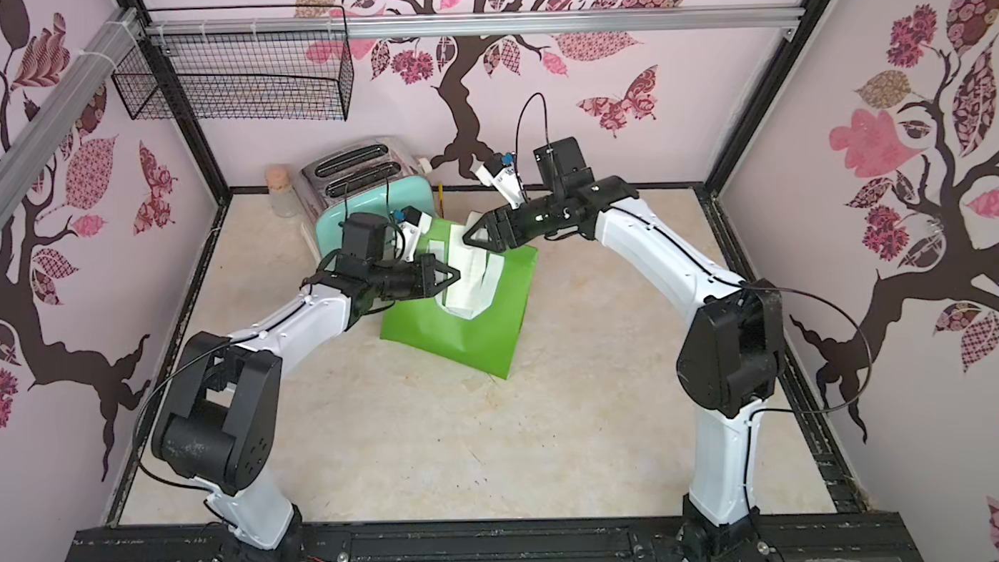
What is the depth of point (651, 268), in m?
0.601
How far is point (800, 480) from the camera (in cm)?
82.9
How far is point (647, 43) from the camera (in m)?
1.013
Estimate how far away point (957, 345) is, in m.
0.690
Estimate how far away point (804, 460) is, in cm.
84.5
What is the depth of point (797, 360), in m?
1.004
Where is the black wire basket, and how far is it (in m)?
(161, 76), 0.978 m
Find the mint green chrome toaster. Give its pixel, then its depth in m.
(381, 175), 1.004 m
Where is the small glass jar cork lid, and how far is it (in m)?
(280, 177), 1.105 m
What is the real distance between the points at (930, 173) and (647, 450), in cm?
57.5
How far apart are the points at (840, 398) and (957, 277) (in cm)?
32.0
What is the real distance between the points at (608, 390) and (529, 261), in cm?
29.2
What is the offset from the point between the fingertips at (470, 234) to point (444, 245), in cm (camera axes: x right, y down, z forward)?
-4.3, 1.9, 0.0
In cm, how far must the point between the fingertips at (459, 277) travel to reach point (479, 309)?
6.3
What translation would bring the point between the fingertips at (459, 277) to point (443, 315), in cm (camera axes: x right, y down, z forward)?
-2.7, 6.4, 0.1
